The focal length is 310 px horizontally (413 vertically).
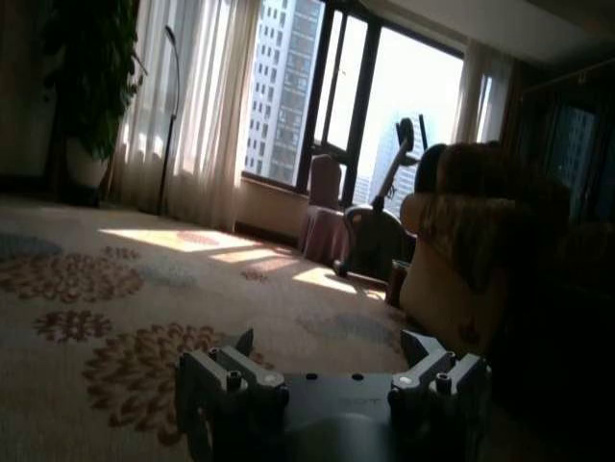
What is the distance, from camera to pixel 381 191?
3.04 m

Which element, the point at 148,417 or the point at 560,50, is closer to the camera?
the point at 148,417

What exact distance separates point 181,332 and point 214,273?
0.78 meters

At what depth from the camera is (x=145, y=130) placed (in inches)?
130.97

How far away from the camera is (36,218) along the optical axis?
2000mm

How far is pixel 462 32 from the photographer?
3648 millimetres

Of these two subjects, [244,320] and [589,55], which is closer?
[244,320]

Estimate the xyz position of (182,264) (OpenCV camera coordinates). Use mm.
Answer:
(-809, 136, 1944)

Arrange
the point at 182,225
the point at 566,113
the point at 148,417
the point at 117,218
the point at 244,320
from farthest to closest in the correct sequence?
the point at 566,113 → the point at 182,225 → the point at 117,218 → the point at 244,320 → the point at 148,417

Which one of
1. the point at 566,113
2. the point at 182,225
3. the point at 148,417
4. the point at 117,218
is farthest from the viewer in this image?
the point at 566,113

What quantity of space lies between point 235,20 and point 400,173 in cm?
236.8

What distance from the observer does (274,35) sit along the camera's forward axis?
3692 millimetres

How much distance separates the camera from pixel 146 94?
129.91 inches

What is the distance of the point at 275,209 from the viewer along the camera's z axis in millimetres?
3704

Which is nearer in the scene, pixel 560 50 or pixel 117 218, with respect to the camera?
pixel 117 218

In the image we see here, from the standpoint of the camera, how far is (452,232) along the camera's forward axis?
151.3 cm

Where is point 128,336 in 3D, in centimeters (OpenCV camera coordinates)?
(-62.5, 25.9, 105.6)

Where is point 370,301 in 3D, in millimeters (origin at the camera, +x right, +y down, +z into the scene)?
(447, 379, 2368)

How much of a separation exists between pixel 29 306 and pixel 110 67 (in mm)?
2106

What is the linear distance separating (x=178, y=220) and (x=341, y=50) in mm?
2390

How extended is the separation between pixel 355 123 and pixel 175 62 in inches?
83.14

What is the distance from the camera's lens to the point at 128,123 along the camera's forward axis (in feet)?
10.77

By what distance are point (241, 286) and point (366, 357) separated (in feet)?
2.69
